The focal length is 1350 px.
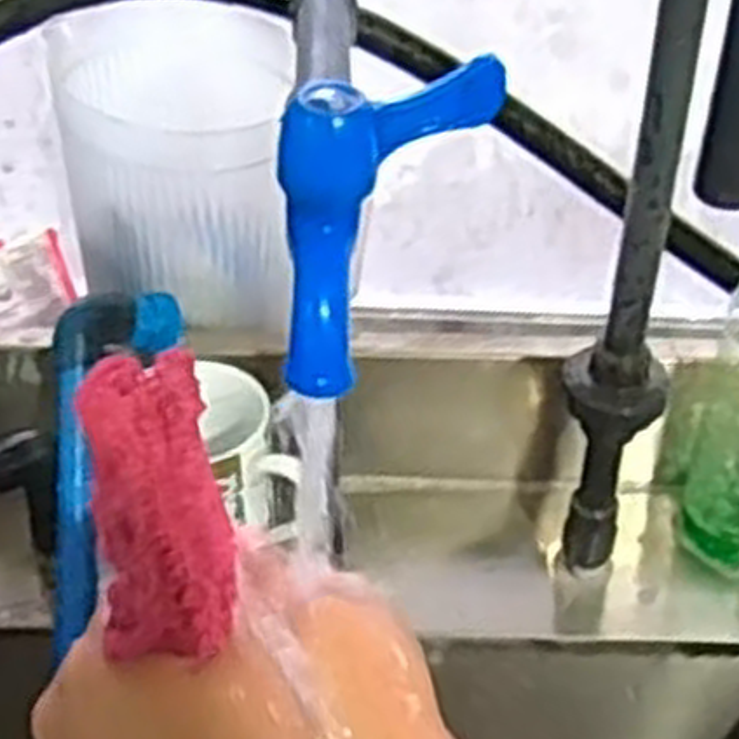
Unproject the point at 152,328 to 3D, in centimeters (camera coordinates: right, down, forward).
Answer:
(-11.8, -2.3, 73.8)

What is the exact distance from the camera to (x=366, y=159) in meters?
0.387

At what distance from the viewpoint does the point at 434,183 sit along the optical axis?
863 millimetres

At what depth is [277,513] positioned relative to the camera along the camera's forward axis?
0.730 metres

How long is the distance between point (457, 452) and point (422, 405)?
0.038m

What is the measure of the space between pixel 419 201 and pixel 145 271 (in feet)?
0.648

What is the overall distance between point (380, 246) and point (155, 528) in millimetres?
536

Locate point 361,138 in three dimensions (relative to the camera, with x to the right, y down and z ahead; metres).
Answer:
(-0.002, -0.066, 0.383)

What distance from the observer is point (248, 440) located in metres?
0.716

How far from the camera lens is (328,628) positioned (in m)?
0.426

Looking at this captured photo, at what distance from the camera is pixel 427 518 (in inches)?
31.77

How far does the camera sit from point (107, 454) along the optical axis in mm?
376

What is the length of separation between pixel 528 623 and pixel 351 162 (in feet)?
1.506

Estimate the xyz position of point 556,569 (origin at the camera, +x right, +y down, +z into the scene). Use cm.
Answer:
(10.7, 11.3, 77.4)

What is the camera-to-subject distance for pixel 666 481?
824 millimetres

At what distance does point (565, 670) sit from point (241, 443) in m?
0.226

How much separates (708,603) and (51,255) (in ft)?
1.547

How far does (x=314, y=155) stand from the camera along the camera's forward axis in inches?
15.11
